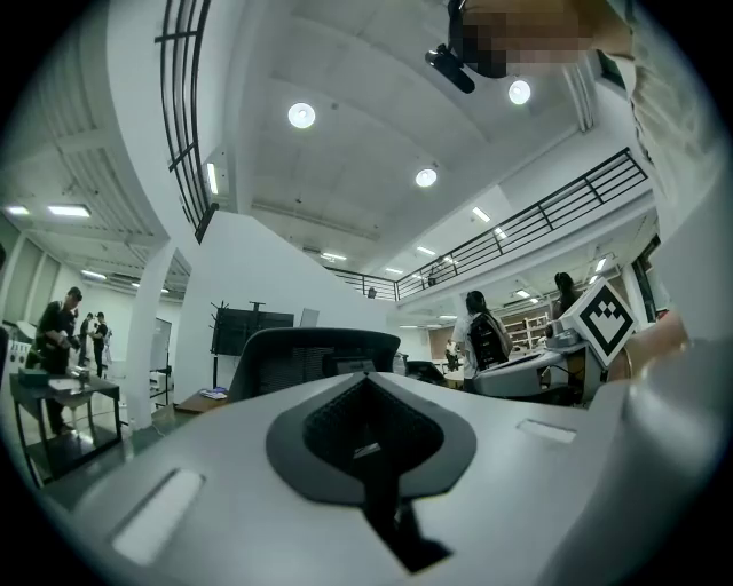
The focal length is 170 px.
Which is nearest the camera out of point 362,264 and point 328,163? Should be point 328,163.
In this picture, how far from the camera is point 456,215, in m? 5.77 metres from the camera.
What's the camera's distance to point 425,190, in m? Approximately 5.18 metres.
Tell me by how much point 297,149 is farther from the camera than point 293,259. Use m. Something like 0.67 metres.
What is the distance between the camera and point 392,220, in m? It's about 6.67 metres away.
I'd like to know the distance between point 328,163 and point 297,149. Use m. Looks like 0.98 metres.
